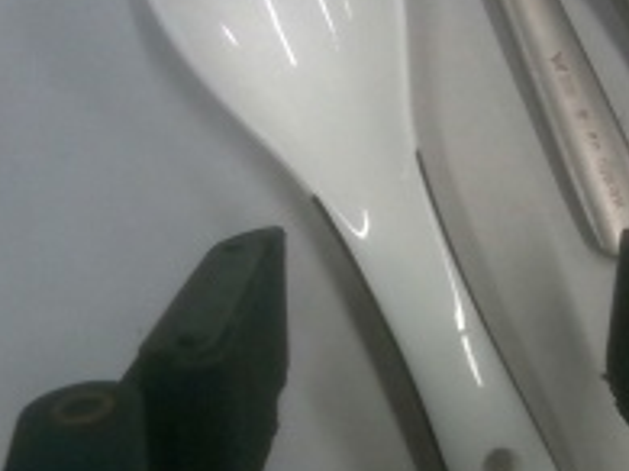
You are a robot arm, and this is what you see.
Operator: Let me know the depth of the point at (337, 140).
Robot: 4.9 in
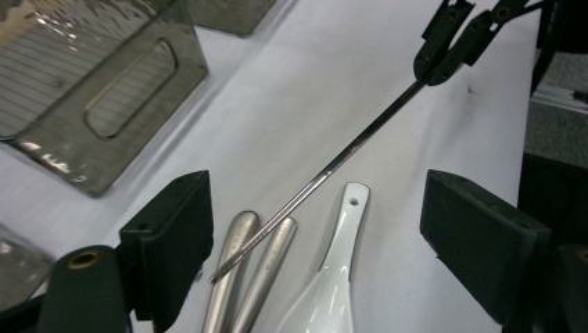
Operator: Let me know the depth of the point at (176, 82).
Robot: 9.7 in
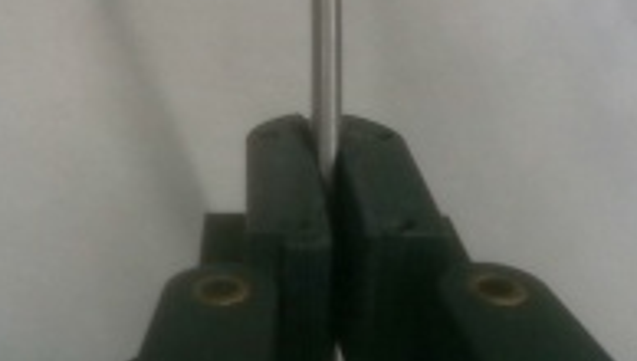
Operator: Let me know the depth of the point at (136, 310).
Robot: 5.1 in
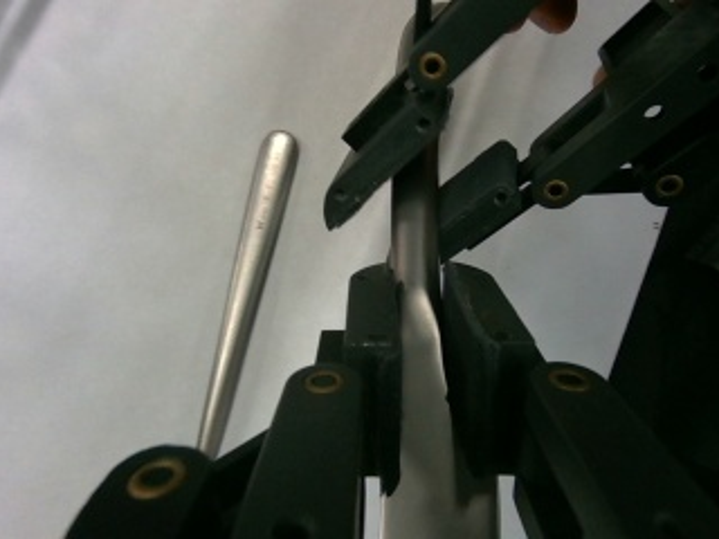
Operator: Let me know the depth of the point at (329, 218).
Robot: 5.0 in
